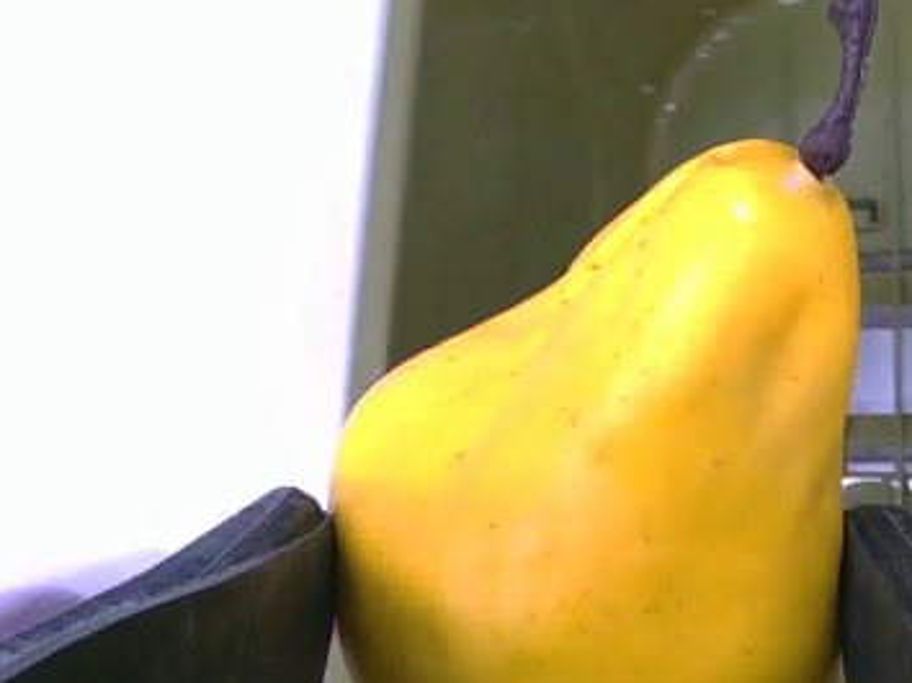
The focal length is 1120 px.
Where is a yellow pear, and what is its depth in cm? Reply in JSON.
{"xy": [586, 465], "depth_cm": 12.1}
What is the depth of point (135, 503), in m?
0.406
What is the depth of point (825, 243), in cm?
12.4
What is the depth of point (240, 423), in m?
0.401
